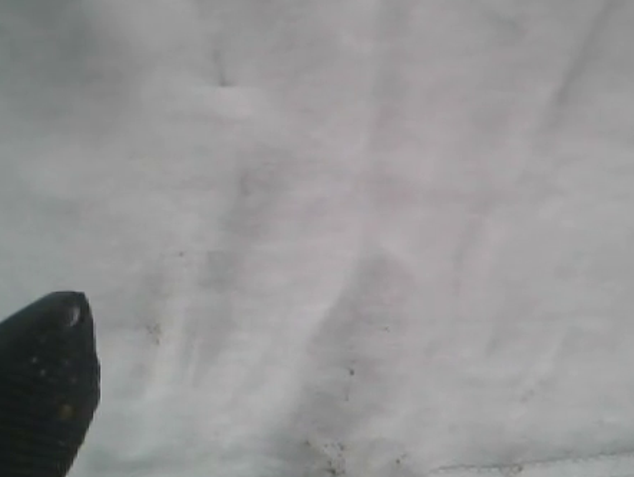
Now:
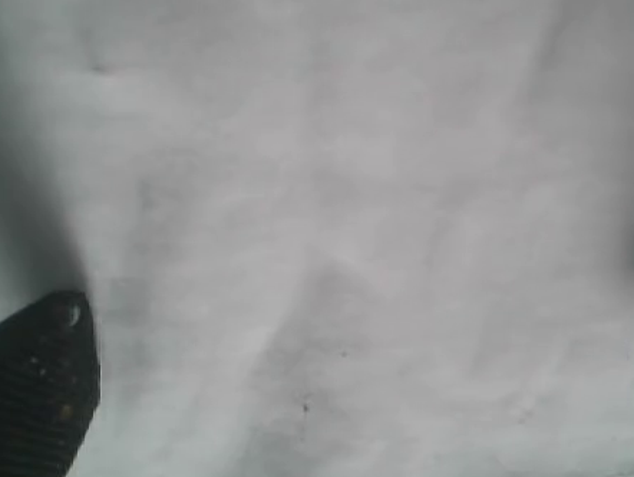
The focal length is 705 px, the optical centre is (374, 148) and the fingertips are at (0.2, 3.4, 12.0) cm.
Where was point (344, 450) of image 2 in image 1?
[379, 412]
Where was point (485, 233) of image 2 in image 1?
[508, 233]
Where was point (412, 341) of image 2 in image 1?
[442, 321]
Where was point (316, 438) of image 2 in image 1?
[357, 399]
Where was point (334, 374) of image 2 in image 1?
[377, 345]
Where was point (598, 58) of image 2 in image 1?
[605, 97]
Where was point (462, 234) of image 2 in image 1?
[489, 233]
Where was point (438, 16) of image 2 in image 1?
[481, 57]
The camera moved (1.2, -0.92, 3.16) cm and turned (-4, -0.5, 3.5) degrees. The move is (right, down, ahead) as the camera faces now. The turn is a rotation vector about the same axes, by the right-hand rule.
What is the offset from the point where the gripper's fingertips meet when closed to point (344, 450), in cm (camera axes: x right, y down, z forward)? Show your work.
In image 1: (379, 412)
Lens distortion: small
Corrected for the turn = (379, 412) rotated by (4, 0.5, -3.5) degrees = (399, 356)
Shift in y = 356 - 450 = -94 px
Pixels from centre = 356 - 148 = 208 px
Depth = (focal length * move down - pixels from centre * move ahead) / shift = (705 * (-0.92) - 208 * 3.16) / (-94) = (-648.6 - 657.28) / (-94) = -1305.88 / (-94) = 13.9 cm
Right of the camera = (x - centre x) * depth / focal length = (344 - 374) * 13.9 / 705 = -0.6 cm
Down from the camera = (y - centre y) * depth / focal length = (450 - 148) * 13.9 / 705 = 6.0 cm
Offset = (right, down, depth) - fingertips = (-0.6, 6.0, 13.9) - (0.2, 3.4, 12.0) = (-0.8, 2.6, 1.9) cm
If I closed now, would that point be between the fingertips? no
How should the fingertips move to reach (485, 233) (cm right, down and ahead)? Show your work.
In image 1: (508, 233)
Lens distortion: small
Corrected for the turn = (508, 233) rotated by (4, 0.5, -3.5) degrees = (517, 175)
Shift in y = 175 - 233 = -58 px
Pixels from centre = 175 - 148 = 27 px
Depth = (focal length * move down - pixels from centre * move ahead) / shift = (705 * (-0.92) - 27 * 3.16) / (-58) = (-648.6 - 85.32) / (-58) = -733.92 / (-58) = 12.7 cm
Right of the camera = (x - centre x) * depth / focal length = (485 - 374) * 12.7 / 705 = 2.0 cm
Down from the camera = (y - centre y) * depth / focal length = (233 - 148) * 12.7 / 705 = 1.5 cm
Offset = (right, down, depth) - fingertips = (2.0, 1.5, 12.7) - (0.2, 3.4, 12.0) = (1.8, -1.9, 0.7) cm
If I closed now, would that point be between the fingertips? maybe
